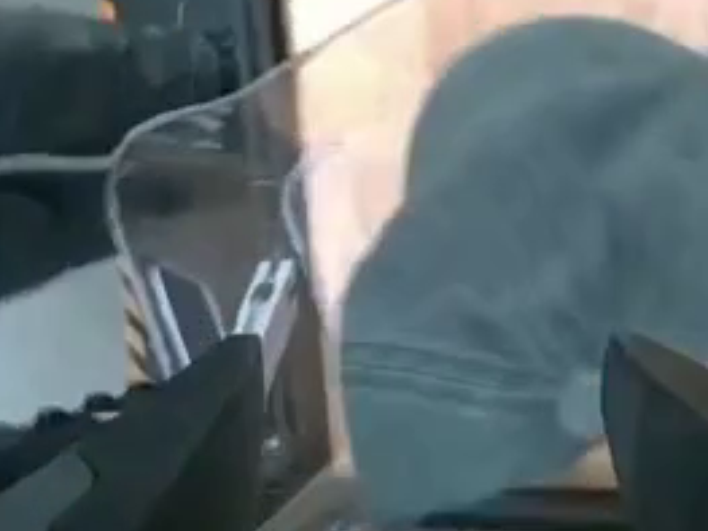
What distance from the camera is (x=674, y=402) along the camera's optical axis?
8.7 centimetres

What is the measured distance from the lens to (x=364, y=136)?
40.3 centimetres

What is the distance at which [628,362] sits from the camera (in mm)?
101

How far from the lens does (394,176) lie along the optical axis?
39.7 cm

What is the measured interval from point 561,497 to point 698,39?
0.191m

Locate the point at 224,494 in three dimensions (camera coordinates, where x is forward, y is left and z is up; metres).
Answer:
(0.082, 0.012, -0.021)

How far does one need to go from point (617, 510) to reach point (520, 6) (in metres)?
0.210

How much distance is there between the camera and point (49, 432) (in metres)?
0.521

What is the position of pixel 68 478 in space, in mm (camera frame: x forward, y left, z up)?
(69, 22, -16)

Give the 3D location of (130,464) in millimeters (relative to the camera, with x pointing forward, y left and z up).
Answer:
(70, 18, -16)

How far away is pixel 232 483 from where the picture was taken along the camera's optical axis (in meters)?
0.086

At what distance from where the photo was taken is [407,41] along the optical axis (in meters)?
0.390

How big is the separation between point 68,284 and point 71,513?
164.0 cm

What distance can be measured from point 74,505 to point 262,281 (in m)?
0.355

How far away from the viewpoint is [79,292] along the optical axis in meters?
1.611

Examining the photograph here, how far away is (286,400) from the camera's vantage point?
41.2 centimetres

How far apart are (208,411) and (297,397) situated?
0.336 metres

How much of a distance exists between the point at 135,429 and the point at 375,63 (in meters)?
0.339
